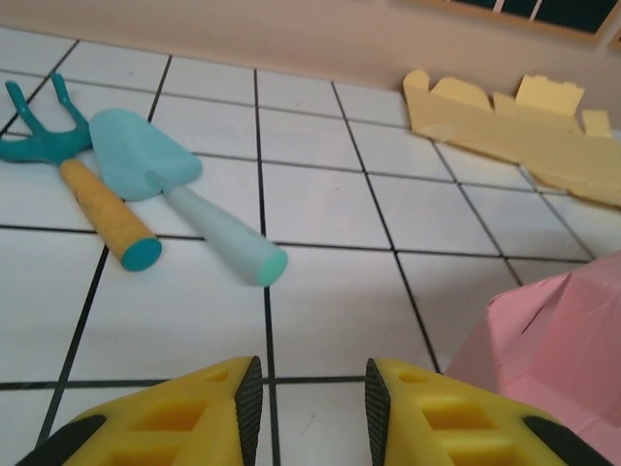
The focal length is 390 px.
[request] With the pink paper box at (544, 347) as the fixed target, is the teal trowel moved down or up in the image?
[reply] down
[request] Suppose the gripper extends 6 inches forward. Do the fingertips end up beyond the point level with the teal trowel? Answer yes or no.
[reply] no
[request] Seen in this image, does the teal trowel lie right or left of the gripper?
[reply] left
[request] Looking at this image, is the pink paper box at (544, 347) placed to the right or the left of the teal trowel?
[reply] right
[request] would the gripper's fingertips end up short of the pink paper box at (544, 347) after going 1.4 inches forward? Answer yes or no.
[reply] yes
